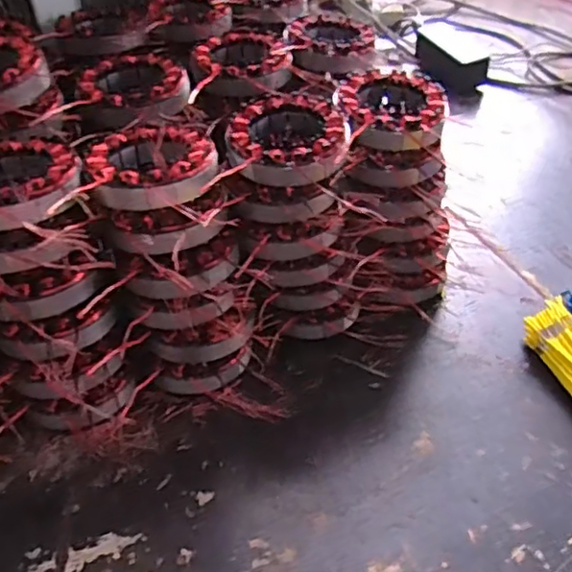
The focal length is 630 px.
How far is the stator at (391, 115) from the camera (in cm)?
50.1
